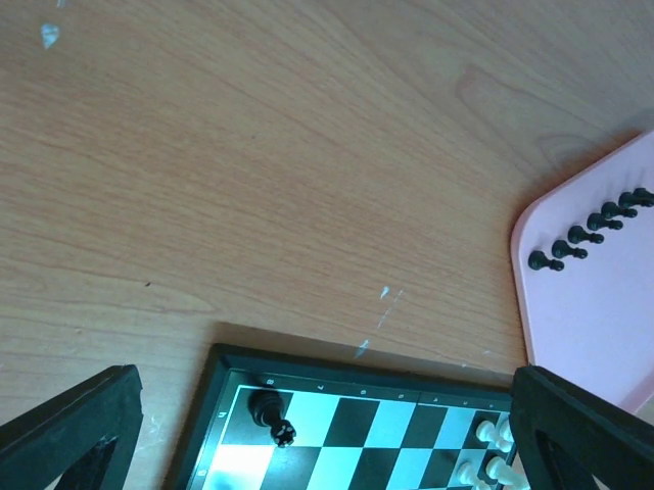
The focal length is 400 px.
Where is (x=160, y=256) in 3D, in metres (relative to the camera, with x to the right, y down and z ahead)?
(-0.075, 0.004, 0.185)

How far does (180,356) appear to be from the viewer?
199mm

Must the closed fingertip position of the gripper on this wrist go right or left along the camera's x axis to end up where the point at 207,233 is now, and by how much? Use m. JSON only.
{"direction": "left", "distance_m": 0.056}

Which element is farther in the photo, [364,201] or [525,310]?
[525,310]

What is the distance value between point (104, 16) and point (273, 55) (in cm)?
7.1

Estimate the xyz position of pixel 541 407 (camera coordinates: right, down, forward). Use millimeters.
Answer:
(45, 33, 81)

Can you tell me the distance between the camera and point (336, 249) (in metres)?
0.230

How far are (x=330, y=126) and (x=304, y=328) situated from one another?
113mm

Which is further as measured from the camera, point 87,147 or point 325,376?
point 325,376

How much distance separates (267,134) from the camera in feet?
0.646

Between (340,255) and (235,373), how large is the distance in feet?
0.281

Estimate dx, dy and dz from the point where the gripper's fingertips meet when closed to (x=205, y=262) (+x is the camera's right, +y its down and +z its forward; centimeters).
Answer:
(-5.8, -2.7, 10.0)

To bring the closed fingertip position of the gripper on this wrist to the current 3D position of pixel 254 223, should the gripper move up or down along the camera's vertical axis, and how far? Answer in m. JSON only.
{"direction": "up", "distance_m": 0.047}

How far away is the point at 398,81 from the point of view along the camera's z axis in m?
0.226

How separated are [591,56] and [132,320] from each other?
361mm

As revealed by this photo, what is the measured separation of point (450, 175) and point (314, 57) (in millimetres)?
115

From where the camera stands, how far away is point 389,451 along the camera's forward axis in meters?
0.261

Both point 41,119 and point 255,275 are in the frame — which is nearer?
point 41,119

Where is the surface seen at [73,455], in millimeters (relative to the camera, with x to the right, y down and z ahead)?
(-45, 38, 71)

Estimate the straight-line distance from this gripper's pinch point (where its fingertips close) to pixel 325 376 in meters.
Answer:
0.135

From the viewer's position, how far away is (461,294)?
0.940 feet

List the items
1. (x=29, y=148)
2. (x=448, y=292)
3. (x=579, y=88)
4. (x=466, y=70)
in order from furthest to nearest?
1. (x=579, y=88)
2. (x=448, y=292)
3. (x=466, y=70)
4. (x=29, y=148)

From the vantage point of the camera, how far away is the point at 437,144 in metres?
0.248

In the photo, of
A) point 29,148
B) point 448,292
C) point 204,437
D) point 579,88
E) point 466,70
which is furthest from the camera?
point 579,88

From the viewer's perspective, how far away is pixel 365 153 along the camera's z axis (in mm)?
225

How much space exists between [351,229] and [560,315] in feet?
0.779

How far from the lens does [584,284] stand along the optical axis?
1.171 ft
